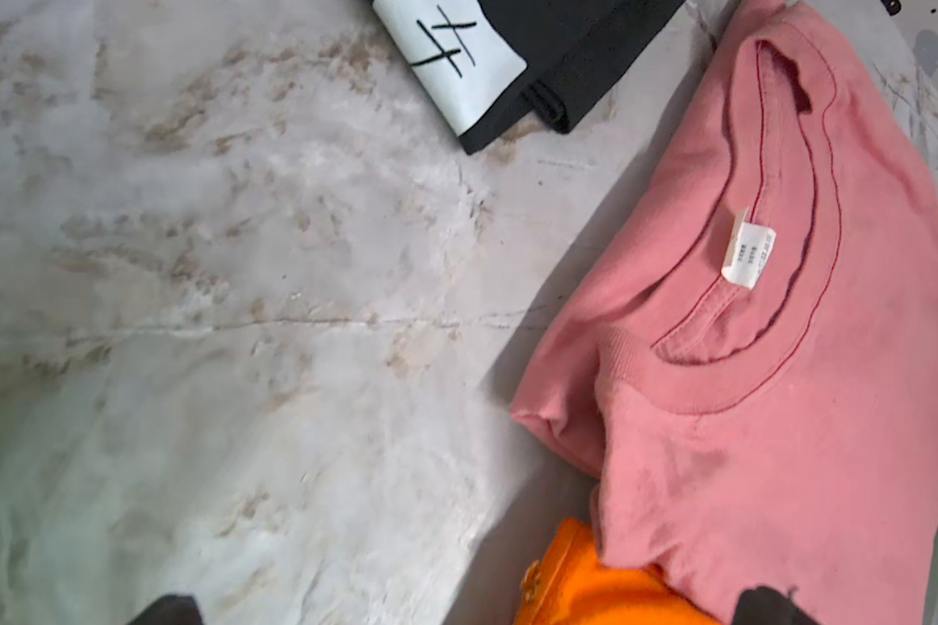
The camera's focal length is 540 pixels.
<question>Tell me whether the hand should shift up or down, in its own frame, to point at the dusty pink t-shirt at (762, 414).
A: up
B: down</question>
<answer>B: down</answer>
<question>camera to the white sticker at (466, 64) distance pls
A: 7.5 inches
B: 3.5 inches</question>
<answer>A: 7.5 inches</answer>
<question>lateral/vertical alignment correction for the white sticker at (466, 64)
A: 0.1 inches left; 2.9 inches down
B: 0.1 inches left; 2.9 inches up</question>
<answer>B: 0.1 inches left; 2.9 inches up</answer>
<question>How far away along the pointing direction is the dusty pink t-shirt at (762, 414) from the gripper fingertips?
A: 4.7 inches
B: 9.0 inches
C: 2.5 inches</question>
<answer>A: 4.7 inches</answer>
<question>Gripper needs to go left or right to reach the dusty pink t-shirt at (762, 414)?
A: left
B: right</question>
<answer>B: right</answer>
